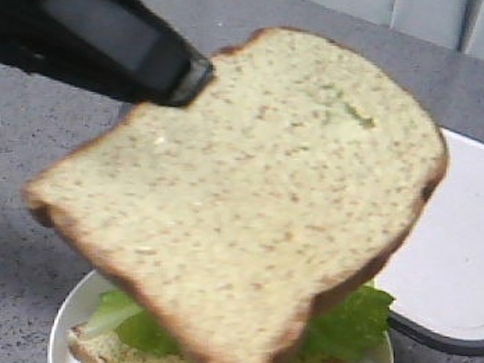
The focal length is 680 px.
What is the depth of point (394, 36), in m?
0.763
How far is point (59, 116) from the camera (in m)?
0.574
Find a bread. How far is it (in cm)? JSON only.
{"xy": [238, 209], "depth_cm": 23.7}
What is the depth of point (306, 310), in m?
0.223
